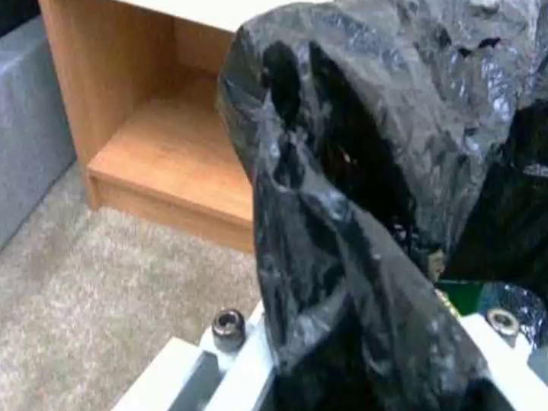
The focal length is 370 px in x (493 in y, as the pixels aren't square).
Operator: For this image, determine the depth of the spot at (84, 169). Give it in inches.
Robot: ~23.6 in
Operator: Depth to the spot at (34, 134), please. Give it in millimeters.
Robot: ~590 mm
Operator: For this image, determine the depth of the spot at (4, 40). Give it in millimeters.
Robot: ~553 mm
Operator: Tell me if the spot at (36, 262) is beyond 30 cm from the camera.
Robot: Yep
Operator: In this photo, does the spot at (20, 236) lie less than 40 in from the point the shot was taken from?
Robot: Yep
